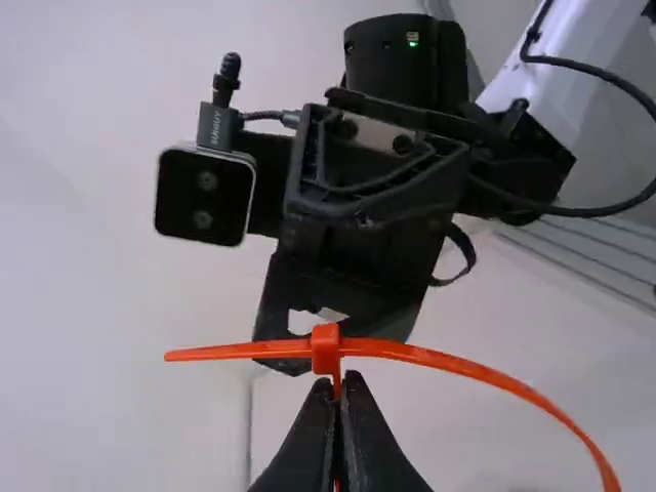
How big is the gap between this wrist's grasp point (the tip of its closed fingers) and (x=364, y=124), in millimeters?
95

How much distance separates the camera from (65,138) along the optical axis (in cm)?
76.8

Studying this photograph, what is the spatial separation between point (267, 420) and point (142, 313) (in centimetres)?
33.1

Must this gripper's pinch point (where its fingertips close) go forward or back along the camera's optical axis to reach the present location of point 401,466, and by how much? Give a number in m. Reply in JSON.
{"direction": "back", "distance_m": 0.039}

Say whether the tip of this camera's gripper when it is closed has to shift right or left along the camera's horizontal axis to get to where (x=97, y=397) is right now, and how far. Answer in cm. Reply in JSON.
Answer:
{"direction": "left", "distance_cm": 33.1}

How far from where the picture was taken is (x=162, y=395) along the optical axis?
2.211 ft

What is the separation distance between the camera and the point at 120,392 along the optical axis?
59.2 cm

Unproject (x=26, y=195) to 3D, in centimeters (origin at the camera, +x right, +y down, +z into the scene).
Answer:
(-53.3, -9.4, 67.9)

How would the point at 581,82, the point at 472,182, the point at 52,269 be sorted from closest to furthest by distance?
the point at 472,182, the point at 581,82, the point at 52,269

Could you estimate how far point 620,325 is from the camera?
1.823ft

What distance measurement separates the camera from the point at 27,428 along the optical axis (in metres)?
0.435

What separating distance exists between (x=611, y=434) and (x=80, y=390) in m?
0.661

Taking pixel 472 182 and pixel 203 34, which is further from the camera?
pixel 203 34

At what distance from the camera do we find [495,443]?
0.517 m

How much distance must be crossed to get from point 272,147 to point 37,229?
65.3cm

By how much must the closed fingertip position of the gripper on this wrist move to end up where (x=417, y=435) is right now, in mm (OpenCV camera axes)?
(120, 242, 499)

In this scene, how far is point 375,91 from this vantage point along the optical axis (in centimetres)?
22.0

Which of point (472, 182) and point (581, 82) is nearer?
point (472, 182)

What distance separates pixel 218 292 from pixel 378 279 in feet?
2.649

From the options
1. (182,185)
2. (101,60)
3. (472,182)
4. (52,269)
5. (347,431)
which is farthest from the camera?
(101,60)

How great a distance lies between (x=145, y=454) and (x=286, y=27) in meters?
0.779

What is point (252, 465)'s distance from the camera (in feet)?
2.410

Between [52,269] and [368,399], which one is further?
[52,269]

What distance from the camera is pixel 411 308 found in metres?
0.164

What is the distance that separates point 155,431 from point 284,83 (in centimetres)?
67.2

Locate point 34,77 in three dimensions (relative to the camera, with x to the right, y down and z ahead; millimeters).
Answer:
(-557, -318, 730)

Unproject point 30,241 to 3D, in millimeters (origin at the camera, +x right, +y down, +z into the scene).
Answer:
(-480, -13, 620)
